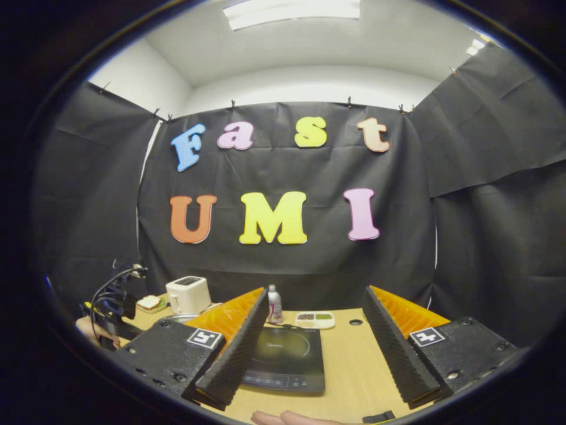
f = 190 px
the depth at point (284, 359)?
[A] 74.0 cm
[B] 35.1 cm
[B] 35.1 cm
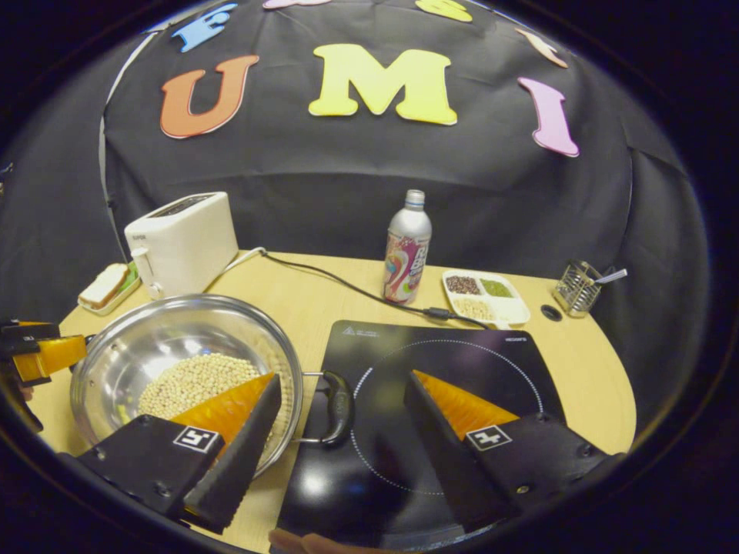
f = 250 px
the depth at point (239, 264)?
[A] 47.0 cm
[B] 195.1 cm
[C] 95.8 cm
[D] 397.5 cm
[A] 47.0 cm
